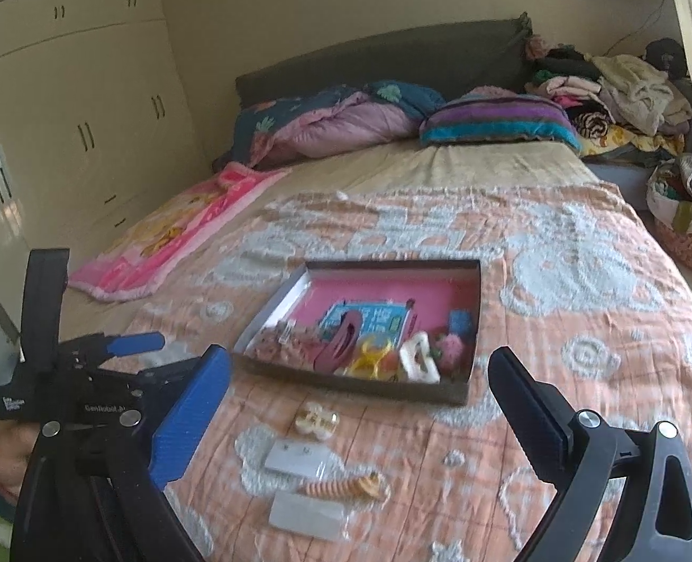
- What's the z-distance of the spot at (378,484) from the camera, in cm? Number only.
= 26.4
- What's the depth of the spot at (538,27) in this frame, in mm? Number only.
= 1315
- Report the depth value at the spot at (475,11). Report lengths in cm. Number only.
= 144.2
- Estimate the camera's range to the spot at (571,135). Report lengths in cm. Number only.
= 92.4
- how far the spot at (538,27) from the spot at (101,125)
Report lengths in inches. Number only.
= 125.3
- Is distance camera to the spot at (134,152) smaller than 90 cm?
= no
